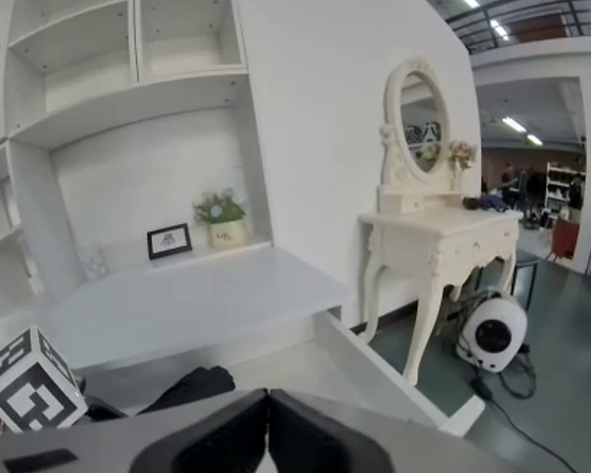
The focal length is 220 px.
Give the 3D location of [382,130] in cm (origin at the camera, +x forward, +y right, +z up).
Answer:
(104.8, 43.1, 53.4)

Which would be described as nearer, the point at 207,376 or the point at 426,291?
the point at 207,376

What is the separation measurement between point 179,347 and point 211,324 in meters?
0.06

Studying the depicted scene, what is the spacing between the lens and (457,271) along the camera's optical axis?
2.588 ft

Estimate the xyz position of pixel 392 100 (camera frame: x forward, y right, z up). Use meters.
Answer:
(1.001, 0.479, 0.684)

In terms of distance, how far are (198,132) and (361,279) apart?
1.03 meters

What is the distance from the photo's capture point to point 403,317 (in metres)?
1.38

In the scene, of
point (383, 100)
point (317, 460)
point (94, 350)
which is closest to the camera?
point (317, 460)

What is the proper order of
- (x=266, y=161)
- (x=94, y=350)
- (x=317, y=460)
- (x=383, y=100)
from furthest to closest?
(x=383, y=100), (x=266, y=161), (x=94, y=350), (x=317, y=460)

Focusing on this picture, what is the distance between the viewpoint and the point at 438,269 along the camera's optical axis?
2.397 feet

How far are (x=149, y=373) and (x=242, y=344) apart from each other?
18.2 cm

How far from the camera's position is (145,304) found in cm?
36.2

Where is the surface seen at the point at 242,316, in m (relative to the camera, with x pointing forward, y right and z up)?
(0.300, -0.079, -0.117)

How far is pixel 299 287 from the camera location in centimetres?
37.9

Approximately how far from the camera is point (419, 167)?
1.27 metres

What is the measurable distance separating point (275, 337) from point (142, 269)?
1.601 ft

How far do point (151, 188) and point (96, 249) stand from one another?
286mm

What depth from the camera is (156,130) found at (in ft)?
2.16

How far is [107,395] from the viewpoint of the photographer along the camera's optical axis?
24.7 centimetres

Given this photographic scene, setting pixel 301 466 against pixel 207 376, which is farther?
pixel 207 376

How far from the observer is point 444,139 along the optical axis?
1.22m

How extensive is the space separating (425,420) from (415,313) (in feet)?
4.91
